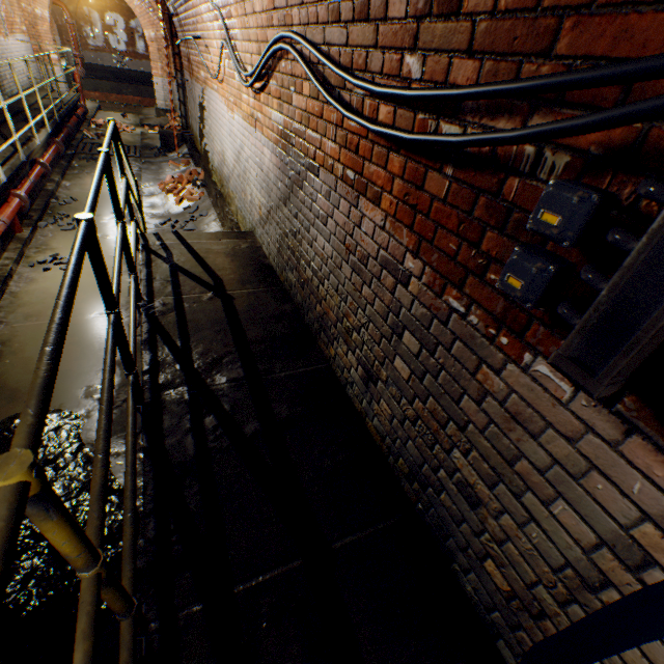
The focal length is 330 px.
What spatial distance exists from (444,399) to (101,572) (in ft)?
4.55

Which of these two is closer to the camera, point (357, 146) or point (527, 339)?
point (527, 339)

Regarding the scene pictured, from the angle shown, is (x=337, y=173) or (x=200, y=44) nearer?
(x=337, y=173)

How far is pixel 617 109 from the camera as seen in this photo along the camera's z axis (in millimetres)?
730

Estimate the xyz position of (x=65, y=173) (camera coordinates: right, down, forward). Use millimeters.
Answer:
(-6475, -3850, 8078)

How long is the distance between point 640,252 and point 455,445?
1.11 m

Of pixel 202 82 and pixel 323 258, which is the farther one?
pixel 202 82

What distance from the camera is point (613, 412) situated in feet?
3.05

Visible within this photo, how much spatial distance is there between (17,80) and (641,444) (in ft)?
31.8

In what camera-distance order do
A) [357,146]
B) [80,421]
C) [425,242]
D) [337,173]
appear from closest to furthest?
[425,242]
[357,146]
[337,173]
[80,421]

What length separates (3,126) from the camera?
23.0 ft

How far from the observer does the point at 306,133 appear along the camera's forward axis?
2.48 metres

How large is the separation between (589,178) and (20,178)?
874cm

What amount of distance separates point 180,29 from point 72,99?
5.45 m

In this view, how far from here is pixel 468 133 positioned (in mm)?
1184

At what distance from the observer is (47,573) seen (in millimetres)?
2137

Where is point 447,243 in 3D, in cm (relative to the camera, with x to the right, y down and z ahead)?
(48, -37, 138)

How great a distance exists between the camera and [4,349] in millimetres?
3646

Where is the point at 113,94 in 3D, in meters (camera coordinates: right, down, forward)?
(-15.06, -16.35, 22.89)

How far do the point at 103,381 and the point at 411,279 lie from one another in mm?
1471

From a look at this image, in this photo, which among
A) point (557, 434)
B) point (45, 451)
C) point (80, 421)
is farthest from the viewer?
point (80, 421)

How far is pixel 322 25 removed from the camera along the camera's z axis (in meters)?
1.92

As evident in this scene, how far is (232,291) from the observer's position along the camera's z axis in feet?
11.3
